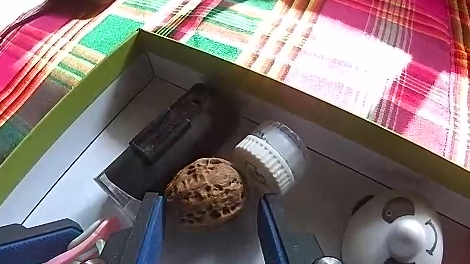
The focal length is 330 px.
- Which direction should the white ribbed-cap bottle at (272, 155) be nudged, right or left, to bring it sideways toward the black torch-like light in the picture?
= left
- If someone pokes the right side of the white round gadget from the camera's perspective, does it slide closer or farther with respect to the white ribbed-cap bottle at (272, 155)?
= closer
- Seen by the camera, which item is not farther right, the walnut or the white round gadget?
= the walnut
